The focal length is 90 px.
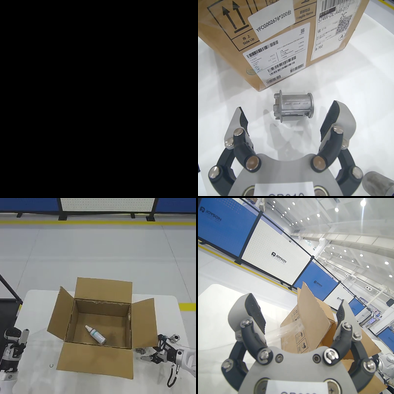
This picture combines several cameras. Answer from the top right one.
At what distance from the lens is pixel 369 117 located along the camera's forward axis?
17.9 cm

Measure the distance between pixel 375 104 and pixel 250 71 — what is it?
0.247 meters

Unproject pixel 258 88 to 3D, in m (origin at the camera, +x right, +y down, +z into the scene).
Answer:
(-0.082, -0.018, 0.192)

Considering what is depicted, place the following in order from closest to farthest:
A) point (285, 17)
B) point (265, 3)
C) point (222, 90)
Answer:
point (265, 3) → point (285, 17) → point (222, 90)

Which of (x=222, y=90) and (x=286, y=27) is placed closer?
(x=286, y=27)

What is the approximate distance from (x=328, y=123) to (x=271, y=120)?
0.440 feet

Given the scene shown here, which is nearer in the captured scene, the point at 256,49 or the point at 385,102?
the point at 256,49

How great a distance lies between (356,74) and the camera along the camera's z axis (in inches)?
8.23

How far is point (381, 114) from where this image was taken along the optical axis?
180mm

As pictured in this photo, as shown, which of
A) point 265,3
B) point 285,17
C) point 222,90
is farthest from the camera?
point 222,90

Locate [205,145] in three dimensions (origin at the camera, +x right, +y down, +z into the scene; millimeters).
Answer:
(-197, 105, 174)

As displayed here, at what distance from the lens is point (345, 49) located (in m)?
0.232

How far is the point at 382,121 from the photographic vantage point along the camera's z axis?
0.176m

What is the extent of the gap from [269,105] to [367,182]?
219mm

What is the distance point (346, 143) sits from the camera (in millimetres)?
71

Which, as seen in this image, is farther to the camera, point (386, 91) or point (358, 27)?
point (358, 27)

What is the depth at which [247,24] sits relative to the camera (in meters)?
0.087

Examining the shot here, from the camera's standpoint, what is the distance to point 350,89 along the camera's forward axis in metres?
0.199

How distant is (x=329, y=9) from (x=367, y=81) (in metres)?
0.165

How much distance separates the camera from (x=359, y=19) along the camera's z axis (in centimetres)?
15.8

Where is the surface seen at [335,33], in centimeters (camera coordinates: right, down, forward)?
(7.2, -11.6, 16.2)

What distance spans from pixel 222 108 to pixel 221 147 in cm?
8.6

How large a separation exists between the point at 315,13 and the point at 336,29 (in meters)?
0.060
